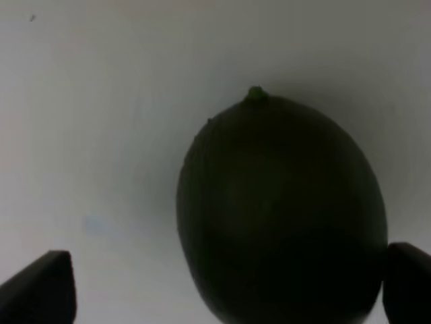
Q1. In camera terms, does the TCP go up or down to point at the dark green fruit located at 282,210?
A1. up

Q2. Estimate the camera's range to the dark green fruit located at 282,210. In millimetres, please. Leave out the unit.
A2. 100

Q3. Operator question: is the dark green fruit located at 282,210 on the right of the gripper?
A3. Yes

